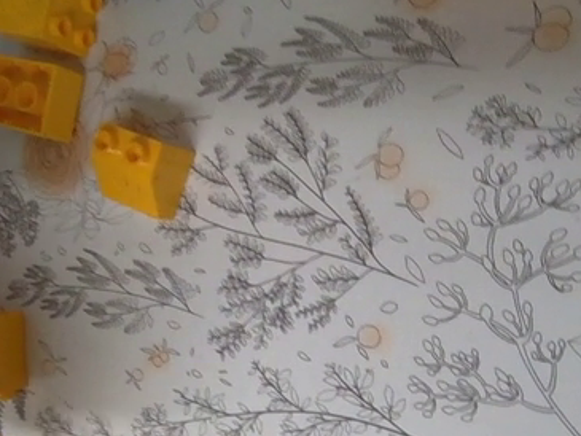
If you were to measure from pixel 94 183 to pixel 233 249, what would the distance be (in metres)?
0.078

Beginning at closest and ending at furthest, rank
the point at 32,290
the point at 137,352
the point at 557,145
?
the point at 557,145 < the point at 137,352 < the point at 32,290

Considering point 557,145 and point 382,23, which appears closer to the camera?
point 557,145

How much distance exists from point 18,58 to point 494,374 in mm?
241

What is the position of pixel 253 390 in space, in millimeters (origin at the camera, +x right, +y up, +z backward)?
(-15, -72, -255)

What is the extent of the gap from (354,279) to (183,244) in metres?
0.077

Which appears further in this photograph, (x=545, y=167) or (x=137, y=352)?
(x=137, y=352)

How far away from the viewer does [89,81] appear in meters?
0.291

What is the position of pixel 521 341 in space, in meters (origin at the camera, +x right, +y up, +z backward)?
(0.081, -0.044, -0.222)

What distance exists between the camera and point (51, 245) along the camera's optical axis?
0.295 meters

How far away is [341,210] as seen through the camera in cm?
24.7

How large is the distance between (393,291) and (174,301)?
0.316ft

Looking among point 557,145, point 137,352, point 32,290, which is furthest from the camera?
point 32,290

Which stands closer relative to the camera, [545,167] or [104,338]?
[545,167]

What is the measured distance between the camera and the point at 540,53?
22.6 centimetres

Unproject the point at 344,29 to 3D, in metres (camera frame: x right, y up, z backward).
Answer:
(0.021, 0.073, -0.251)

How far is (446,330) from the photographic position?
231mm

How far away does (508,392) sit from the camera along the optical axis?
22.2 centimetres

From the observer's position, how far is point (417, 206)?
23.7 cm

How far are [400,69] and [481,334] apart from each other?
10.3 cm

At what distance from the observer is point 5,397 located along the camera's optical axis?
0.949 feet

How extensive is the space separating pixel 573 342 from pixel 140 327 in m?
0.175

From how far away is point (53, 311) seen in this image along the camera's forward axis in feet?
0.962
